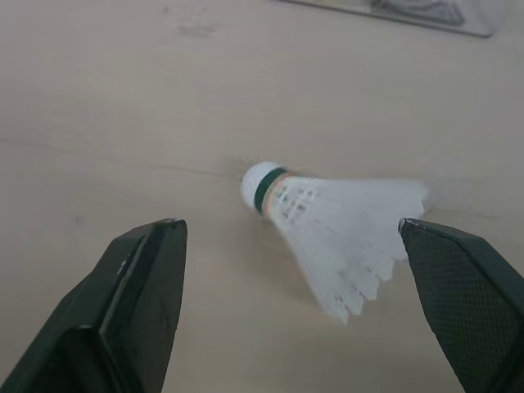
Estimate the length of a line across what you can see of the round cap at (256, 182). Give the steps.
Physical size ≈ 2.4 cm
Endpoints: (245, 201), (269, 161)
Apparent size = √((269 - 245)² + (201 - 161)²) = 47 px
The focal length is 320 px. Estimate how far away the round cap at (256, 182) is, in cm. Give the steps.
Distance from the camera = focal length · physical size / apparent size = 320 · 2.4 / 47 = 16.3 cm
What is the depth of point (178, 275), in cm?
8.8
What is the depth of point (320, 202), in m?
0.139
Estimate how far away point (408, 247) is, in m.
0.098
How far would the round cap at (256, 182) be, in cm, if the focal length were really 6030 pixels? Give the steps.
Distance from the camera = focal length · physical size / apparent size = 6030 · 2.4 / 47 = 307.9 cm
